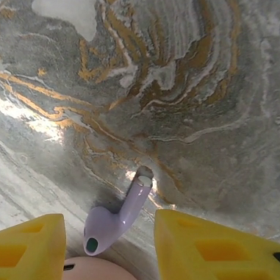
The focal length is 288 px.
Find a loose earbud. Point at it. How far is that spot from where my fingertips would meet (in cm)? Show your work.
Where the fingertips would meet: at (109, 224), depth ≈ 9.3 cm
Loose earbud: at (116, 217), depth ≈ 10.6 cm
Ahead = object depth - fingertip depth = 10.6 - 9.3 = 1.3 cm
Right of the fingertips ≈ 0.3 cm
Down from the fingertips ≈ 0.2 cm
Total distance = √(ahead² + right² + down²) = √(1.3² + 0.3² + 0.2²) = 1.3 cm
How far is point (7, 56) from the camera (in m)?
0.095
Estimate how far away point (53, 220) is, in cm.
8.4
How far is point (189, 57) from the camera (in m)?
0.084
